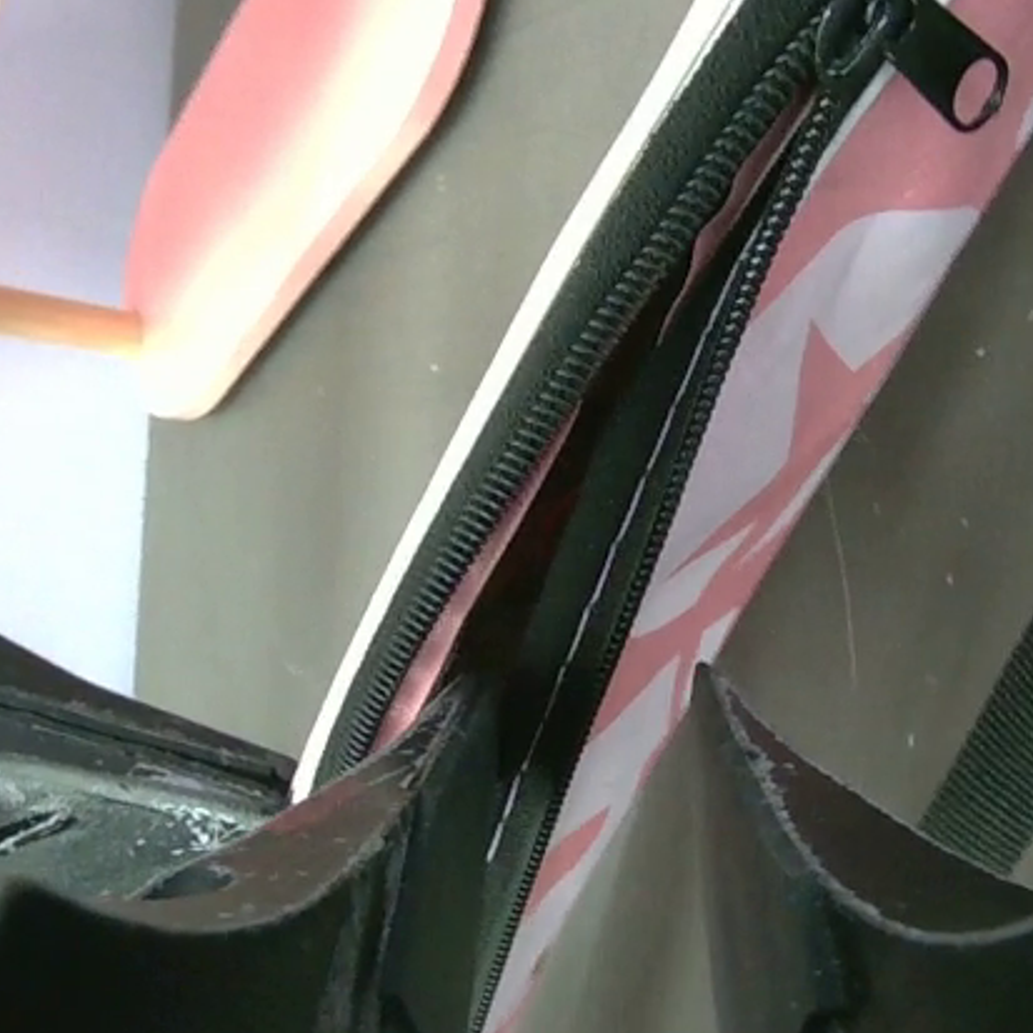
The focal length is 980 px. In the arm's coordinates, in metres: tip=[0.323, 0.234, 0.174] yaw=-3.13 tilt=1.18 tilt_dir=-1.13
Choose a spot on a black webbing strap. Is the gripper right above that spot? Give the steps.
Black webbing strap: pixel (989, 806)
Going straight down, the gripper lands at: (595, 691)
Error right in the image ≈ -0.009 m (measured parallel to the ground, though from here the point appears right of the landing spot)
Error up in the image ≈ -0.032 m
Image right, in the arm's axes = (cos(yaw), sin(yaw)) = (cos(-3.13), sin(-3.13)) = (-1.000, -0.012)
Image up, in the arm's axes = (-sin(yaw), cos(yaw)) = (0.012, -1.000)
Move = error right × image right + error up × image up = -0.009 × (-1.000, -0.012) + (-0.032) × (0.012, -1.000) = (0.009, 0.032) m
Goal = tip + move = (0.323, 0.234) + (0.009, 0.032) = (0.332, 0.266) m
Distance to move = √(0.009² + 0.032²) = 0.033 m
Lined up (within 0.02 m)? 0.033 ≥ 0.02, so no
